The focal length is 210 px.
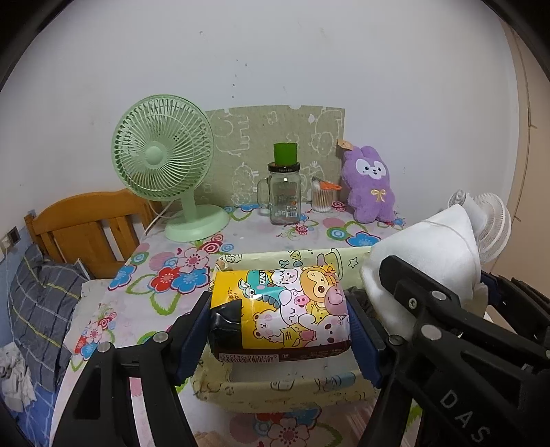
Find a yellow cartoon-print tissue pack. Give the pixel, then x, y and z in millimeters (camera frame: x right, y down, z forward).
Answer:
(282,309), at (3, 35, 102)

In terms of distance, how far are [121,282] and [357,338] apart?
1.416 ft

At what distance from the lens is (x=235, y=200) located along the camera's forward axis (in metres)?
0.62

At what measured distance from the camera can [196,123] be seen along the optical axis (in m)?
0.31

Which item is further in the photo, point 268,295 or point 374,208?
point 374,208

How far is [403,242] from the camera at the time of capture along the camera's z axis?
105 mm

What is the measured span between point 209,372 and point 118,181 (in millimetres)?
679

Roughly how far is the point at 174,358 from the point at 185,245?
0.42 metres

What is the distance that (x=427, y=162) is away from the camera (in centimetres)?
56.7

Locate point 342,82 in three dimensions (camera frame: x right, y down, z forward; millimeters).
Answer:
(181, -434, 443)

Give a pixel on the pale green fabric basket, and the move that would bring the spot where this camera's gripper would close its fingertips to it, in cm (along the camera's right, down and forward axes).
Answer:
(275,392), offset (-0.1, 6.4, -1.9)

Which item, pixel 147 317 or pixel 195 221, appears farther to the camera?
pixel 195 221

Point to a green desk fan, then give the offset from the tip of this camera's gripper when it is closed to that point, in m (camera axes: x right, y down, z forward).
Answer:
[165, 165], offset (-0.201, -0.169, 0.196)

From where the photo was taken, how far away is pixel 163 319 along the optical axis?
272 mm

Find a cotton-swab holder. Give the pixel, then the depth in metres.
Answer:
[323,196], 0.536 metres

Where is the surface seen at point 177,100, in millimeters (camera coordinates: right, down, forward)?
(-173, -243, 279)

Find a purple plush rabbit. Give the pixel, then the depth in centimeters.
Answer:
[371, 186], 48.1 centimeters

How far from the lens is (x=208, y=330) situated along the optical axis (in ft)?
0.31

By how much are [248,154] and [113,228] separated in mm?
544

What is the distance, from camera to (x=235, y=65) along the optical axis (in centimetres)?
40.6

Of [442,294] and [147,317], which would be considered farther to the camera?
[147,317]

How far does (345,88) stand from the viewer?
0.45m
